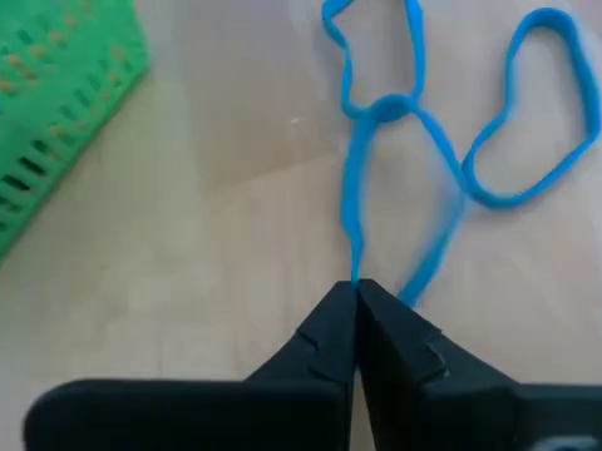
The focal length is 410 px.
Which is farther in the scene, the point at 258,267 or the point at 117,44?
the point at 117,44

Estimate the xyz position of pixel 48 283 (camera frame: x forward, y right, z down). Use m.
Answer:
(0.133, -0.081, 0.019)

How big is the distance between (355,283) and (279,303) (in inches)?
0.93

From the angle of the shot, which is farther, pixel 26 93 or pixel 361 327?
pixel 26 93

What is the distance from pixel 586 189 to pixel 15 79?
167mm

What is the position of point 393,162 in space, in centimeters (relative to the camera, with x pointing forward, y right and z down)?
(12.6, 2.9, -2.0)

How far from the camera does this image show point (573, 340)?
0.097m

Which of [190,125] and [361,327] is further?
[190,125]

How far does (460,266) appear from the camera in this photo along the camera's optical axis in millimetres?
110

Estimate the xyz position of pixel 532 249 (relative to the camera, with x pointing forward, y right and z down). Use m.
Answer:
(0.107, 0.063, 0.007)

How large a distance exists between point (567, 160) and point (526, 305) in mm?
44

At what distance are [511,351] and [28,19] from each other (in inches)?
6.22

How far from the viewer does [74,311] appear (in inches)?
5.00

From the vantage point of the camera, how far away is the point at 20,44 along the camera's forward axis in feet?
0.385

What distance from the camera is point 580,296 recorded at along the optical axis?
10.1cm

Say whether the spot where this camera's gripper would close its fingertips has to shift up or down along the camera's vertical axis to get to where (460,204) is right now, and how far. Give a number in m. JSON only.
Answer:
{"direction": "up", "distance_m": 0.026}

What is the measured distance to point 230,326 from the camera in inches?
4.54

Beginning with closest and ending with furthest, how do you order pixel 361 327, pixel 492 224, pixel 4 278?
pixel 361 327, pixel 492 224, pixel 4 278

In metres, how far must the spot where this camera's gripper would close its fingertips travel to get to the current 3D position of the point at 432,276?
0.023

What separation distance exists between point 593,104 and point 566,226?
40 mm

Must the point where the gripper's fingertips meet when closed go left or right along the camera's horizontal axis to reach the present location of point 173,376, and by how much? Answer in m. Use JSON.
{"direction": "left", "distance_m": 0.049}

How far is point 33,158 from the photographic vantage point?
0.135 metres

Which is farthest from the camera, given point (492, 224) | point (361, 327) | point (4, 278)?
point (4, 278)

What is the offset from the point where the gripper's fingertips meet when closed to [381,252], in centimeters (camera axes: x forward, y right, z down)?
(0.7, 0.9, -1.2)

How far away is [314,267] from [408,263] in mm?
27

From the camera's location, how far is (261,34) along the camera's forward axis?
0.156 meters

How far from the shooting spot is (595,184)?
11.1 cm
